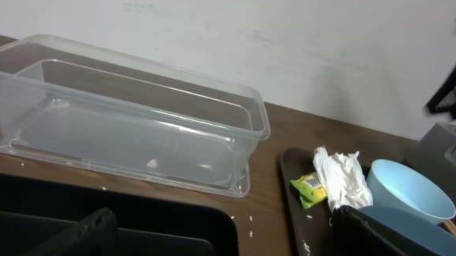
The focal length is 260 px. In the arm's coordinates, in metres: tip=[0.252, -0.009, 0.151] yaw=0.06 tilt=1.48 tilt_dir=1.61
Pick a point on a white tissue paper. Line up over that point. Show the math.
White tissue paper: at (339, 168)
Where the gripper would land: below the image
Offset right in the image ≈ 0.207 m
Offset up in the image ≈ 0.222 m
Image right, in the arm's axes = (cos(yaw), sin(yaw)) = (cos(0.06), sin(0.06)) = (0.998, 0.060)
Image up, in the arm's axes = (-sin(yaw), cos(yaw)) = (-0.060, 0.998)
Move = offset right · image right + offset up · image up = 0.207 · (0.998, 0.060) + 0.222 · (-0.060, 0.998) = (0.193, 0.234) m
Target = tip + move = (0.252, -0.009) + (0.193, 0.234) = (0.445, 0.225) m
Distance to move = √(0.193² + 0.234²) = 0.303 m
Lined up before the move (within 0.02 m)? 0.303 ≥ 0.02, so no
